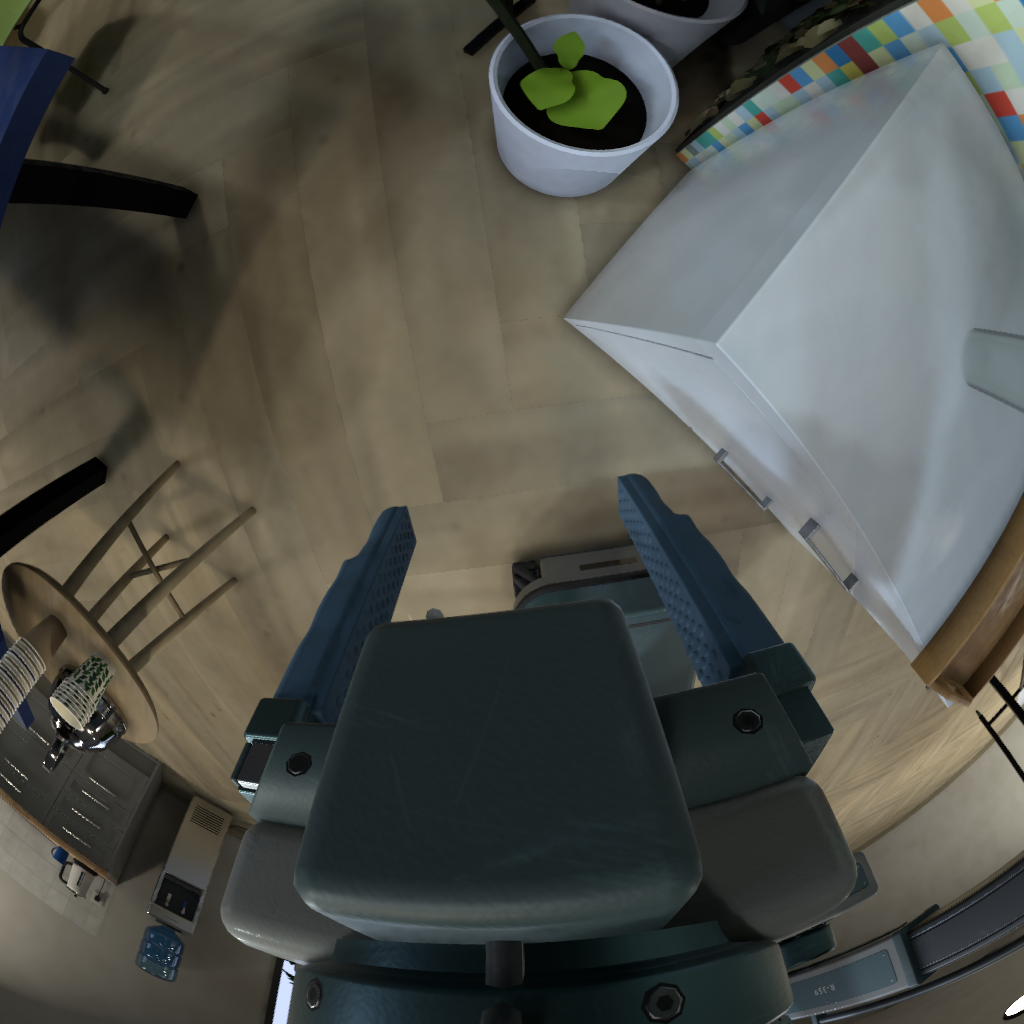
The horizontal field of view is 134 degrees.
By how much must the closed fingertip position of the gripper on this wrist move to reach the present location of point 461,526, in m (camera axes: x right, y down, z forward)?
(-0.128, 0.037, 0.929)

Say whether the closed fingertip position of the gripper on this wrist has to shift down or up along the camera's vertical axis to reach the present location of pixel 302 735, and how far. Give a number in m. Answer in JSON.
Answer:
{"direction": "down", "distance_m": 0.037}

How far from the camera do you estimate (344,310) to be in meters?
0.855

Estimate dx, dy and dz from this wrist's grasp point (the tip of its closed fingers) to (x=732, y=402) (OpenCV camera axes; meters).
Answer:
(0.192, -0.095, 0.174)

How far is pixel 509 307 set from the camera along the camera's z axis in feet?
2.847

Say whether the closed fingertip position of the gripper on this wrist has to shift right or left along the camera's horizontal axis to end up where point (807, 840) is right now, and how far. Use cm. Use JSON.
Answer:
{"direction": "right", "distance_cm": 3.4}

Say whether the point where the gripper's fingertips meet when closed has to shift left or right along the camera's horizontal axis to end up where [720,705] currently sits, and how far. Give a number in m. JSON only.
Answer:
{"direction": "right", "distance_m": 0.030}

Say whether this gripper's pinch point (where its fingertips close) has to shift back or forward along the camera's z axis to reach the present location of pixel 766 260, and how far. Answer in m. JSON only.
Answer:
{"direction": "forward", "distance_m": 0.056}

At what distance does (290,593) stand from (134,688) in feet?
2.165

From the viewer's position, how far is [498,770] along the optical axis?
0.031 metres

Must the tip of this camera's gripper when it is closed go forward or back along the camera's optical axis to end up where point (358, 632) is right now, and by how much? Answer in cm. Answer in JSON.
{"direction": "back", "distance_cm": 6.6}

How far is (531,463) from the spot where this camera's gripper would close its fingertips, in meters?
0.867

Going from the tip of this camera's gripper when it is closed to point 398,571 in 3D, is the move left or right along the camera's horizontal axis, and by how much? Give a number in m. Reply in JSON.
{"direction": "left", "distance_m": 0.039}

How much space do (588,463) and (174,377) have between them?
1.118 m

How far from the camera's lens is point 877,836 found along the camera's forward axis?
11.340 ft

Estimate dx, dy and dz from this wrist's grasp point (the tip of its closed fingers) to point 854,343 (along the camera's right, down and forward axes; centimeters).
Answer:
(24.0, -11.7, 5.7)

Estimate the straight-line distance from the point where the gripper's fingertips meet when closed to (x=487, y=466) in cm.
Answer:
86.8

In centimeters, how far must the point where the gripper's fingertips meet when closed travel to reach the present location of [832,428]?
25.3

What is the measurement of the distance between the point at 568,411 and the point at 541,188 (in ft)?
1.641

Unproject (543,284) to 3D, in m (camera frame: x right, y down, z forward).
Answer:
(0.067, -0.484, 0.846)
